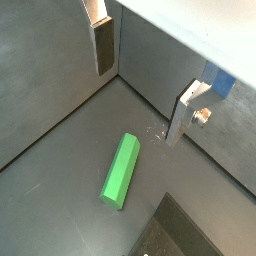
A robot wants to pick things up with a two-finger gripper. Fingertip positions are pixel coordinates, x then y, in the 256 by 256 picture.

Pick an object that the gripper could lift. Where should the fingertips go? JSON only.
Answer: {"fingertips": [[107, 165], [137, 180]]}

